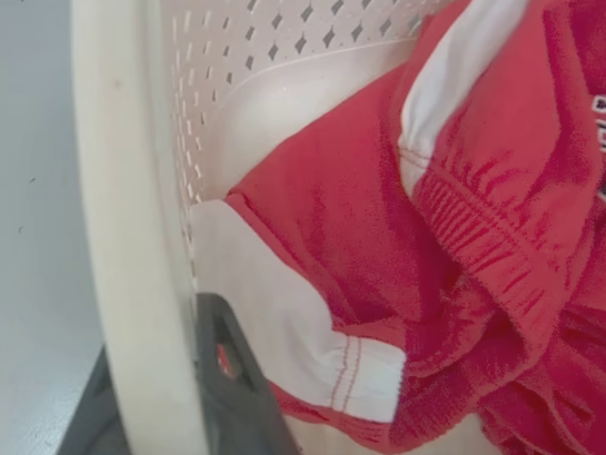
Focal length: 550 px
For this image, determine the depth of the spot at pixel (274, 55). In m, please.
about 0.208 meters
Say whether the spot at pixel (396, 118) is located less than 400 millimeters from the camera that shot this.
yes
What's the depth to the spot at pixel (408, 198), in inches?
about 7.6 inches
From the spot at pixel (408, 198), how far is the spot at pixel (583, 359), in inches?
about 3.0 inches
